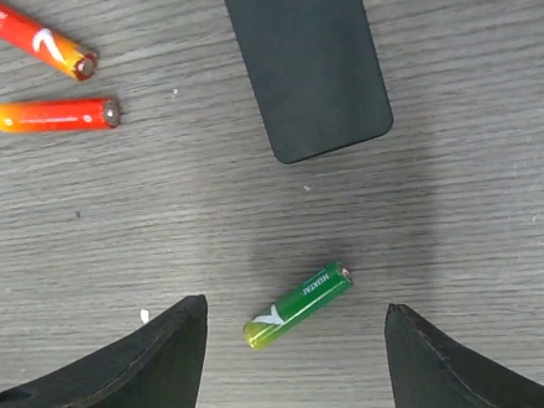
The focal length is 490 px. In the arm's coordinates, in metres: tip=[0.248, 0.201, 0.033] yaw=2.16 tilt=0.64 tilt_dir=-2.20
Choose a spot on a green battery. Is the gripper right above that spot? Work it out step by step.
Green battery: pixel (297, 303)
Spot straight below the gripper: (302, 302)
Offset right in the picture ≈ -0.002 m
Offset up in the picture ≈ 0.000 m
Picture right, in the arm's axes = (cos(yaw), sin(yaw)) = (cos(2.16), sin(2.16)) = (-0.556, 0.831)
Picture up, in the arm's axes = (-sin(yaw), cos(yaw)) = (-0.831, -0.556)
Move = offset right · picture right + offset up · picture up = -0.002 · (-0.556, 0.831) + 0.000 · (-0.831, -0.556) = (0.001, -0.002) m
New position = tip + move = (0.248, 0.201) + (0.001, -0.002) = (0.249, 0.199) m
Length of the move = √(0.001² + (-0.002)²) = 0.002 m
Lined up (within 0.02 m)? 0.002 < 0.02, so yes
